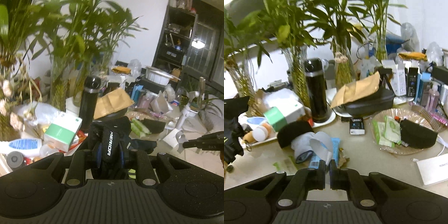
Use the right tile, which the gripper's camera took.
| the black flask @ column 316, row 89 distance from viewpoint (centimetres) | 44 |
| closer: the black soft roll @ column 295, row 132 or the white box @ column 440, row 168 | white box |
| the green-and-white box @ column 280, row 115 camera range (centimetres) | 44 |
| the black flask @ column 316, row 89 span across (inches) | 2 |
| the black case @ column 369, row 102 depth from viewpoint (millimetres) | 462 |
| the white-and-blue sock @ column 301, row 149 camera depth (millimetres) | 367 |
